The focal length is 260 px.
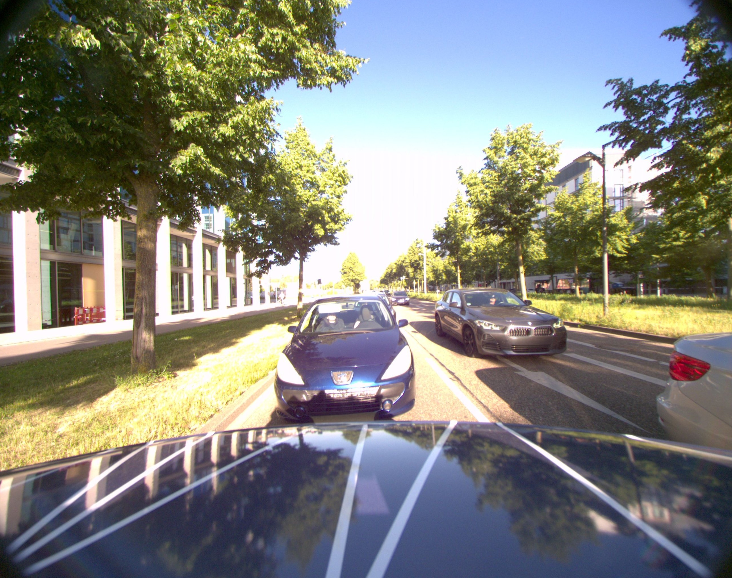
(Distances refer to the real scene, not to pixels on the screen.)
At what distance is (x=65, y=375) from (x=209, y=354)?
8.62ft

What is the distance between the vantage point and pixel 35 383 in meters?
5.03

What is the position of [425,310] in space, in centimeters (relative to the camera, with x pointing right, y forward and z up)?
(432, 1876, -160)

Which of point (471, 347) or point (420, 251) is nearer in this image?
point (471, 347)

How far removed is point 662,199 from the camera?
7120 mm

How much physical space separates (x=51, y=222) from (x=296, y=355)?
21.0 ft

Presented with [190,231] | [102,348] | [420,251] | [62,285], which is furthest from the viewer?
[420,251]

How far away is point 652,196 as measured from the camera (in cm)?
758

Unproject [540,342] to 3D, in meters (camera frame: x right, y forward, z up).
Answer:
(3.30, 4.86, -1.01)

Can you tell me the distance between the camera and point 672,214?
16183mm

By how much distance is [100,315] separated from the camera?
15.7 m

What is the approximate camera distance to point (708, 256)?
21558mm

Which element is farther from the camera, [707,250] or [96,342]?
[707,250]

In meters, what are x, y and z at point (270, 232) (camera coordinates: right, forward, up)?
(-4.21, 11.42, 2.49)

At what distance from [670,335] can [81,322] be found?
987 inches

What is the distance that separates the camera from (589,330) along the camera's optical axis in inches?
334

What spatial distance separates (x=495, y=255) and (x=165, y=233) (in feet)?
136

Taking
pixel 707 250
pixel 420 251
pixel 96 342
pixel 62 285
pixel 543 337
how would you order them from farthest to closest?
pixel 420 251 > pixel 707 250 > pixel 62 285 > pixel 96 342 > pixel 543 337

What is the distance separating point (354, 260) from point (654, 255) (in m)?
42.0

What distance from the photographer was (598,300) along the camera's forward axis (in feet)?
64.3

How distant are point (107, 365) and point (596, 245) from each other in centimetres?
3101

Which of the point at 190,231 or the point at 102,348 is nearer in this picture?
the point at 190,231

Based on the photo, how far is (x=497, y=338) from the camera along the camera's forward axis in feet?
16.4
